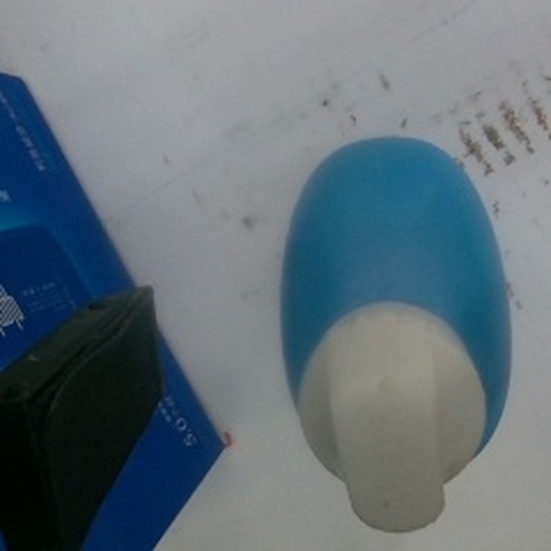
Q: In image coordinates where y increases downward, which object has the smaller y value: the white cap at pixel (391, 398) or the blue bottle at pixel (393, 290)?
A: the blue bottle
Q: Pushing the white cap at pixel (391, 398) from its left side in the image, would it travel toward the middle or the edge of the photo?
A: the edge
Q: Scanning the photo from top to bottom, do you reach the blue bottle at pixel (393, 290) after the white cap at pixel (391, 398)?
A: no
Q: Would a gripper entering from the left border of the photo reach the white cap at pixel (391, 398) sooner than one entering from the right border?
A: no
